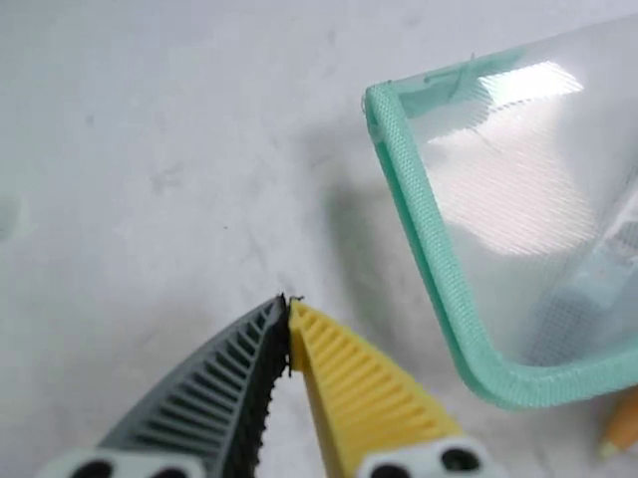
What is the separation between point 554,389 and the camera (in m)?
0.136

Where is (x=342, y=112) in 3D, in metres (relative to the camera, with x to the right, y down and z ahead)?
(0.012, -0.067, 0.239)

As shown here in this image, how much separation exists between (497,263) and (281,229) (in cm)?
10.2

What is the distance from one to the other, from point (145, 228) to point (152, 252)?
1.4cm

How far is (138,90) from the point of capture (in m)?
0.260

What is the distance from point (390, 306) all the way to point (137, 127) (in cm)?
17.0

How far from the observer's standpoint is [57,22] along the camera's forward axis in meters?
0.285

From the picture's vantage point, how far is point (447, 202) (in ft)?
0.703

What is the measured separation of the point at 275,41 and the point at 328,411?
8.88 inches

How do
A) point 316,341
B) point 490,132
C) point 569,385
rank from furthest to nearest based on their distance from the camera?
point 490,132
point 569,385
point 316,341

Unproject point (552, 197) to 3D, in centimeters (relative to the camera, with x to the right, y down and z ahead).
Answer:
(10.8, -1.9, 20.9)

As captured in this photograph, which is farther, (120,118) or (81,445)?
(120,118)

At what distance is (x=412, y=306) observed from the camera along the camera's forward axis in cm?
20.1

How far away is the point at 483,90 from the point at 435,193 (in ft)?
0.207

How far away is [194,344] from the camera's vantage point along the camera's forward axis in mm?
208

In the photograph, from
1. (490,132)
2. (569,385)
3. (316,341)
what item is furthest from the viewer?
(490,132)

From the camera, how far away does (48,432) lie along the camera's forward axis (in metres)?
0.204

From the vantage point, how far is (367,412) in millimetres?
90

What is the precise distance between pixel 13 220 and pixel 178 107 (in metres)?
0.108

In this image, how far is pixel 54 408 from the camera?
0.207 m

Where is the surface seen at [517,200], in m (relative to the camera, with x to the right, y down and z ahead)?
(0.092, -0.018, 0.210)

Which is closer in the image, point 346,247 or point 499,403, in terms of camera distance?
point 499,403

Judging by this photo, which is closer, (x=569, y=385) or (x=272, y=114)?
(x=569, y=385)
